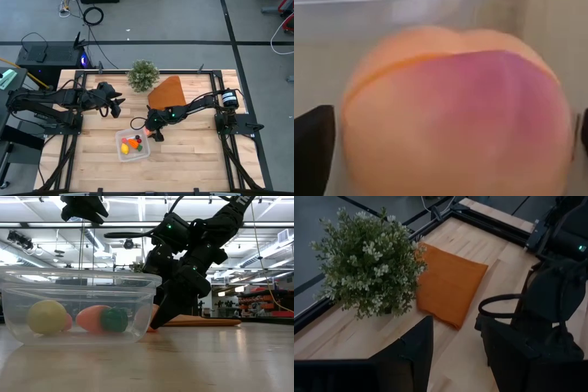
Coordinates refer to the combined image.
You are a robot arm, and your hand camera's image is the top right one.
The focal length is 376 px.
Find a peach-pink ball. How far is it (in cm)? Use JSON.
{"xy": [454, 142], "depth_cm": 7.7}
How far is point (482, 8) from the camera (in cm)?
12.8
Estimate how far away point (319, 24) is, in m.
0.131
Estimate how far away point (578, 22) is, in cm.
12.4
